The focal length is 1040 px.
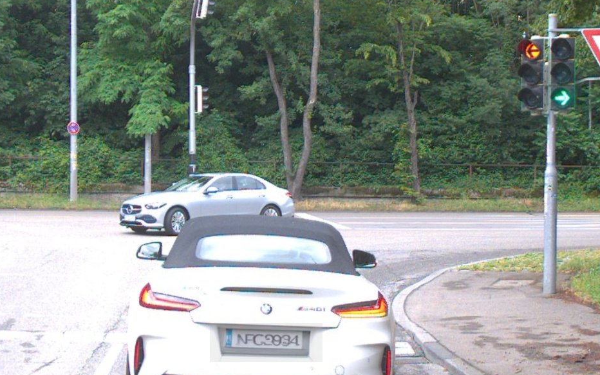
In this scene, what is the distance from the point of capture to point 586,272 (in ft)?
50.0

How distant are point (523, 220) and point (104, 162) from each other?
625 inches

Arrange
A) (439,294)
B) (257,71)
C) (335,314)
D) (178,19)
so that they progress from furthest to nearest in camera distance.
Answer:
(257,71) > (178,19) > (439,294) > (335,314)

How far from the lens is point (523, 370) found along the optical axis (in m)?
8.62

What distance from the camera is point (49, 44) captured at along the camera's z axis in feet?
157

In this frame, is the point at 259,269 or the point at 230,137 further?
the point at 230,137

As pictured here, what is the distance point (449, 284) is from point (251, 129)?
94.1 ft

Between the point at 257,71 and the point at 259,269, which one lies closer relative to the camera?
the point at 259,269

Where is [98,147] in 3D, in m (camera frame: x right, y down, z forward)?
(-7.63, -1.43, 38.99)

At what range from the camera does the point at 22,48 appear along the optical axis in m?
44.7

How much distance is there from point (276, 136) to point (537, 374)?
33.1 m

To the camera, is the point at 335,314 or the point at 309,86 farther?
the point at 309,86

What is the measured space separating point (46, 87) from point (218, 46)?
750 cm

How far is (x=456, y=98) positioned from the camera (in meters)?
40.2

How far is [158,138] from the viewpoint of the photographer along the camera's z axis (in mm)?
40031

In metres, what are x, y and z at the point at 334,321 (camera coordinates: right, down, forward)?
(0.21, 0.79, 6.46)

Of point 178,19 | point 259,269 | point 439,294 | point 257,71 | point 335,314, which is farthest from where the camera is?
point 257,71

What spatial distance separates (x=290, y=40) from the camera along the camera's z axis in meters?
39.6

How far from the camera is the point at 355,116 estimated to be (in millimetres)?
40762

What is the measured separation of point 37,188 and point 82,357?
3030cm

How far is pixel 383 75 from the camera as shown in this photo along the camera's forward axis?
38900mm

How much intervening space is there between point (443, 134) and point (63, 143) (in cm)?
1487

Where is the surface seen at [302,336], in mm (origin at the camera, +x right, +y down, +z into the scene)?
(17, 887, 6492)
